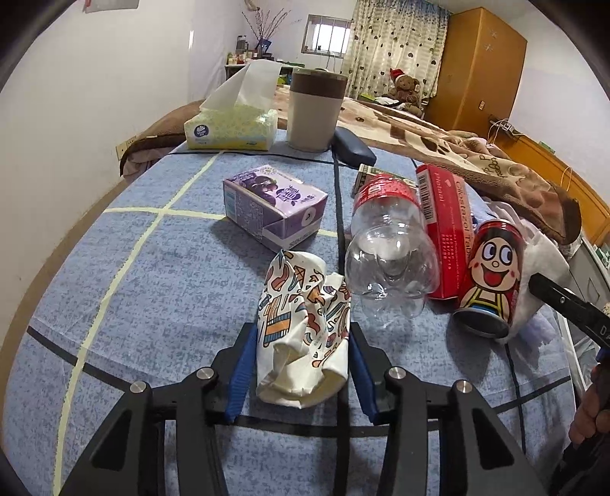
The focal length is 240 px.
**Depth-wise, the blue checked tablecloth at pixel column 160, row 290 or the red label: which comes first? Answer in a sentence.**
It's the blue checked tablecloth.

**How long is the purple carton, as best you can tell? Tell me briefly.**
Probably 9 centimeters.

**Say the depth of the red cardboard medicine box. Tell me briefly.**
Roughly 16 centimeters from the viewpoint.

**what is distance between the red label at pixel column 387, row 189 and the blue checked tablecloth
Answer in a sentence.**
They're about 18 centimeters apart.

